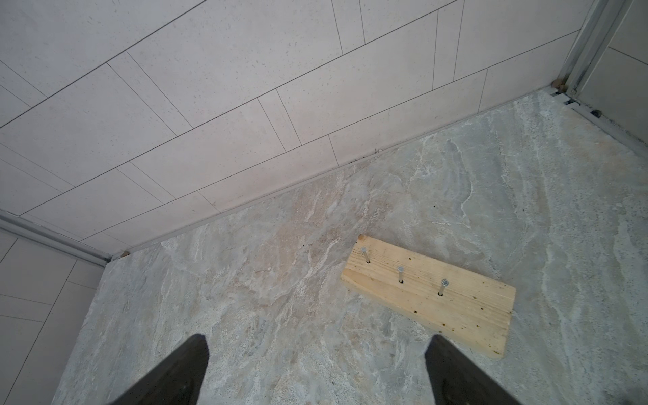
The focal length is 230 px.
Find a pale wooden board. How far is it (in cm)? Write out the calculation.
Pixel: (430, 290)
Edge pixels: (419, 321), (445, 262)
Span in pixels = sqrt((445 - 419)^2 + (321 - 262)^2) = 64 px
Real span: about 8.4 cm
Distance from the camera = focal length * real span / span in pixels = 230 * 8.4 / 64 = 30.2 cm
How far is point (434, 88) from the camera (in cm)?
43.4
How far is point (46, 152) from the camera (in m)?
0.425
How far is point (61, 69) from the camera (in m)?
0.336
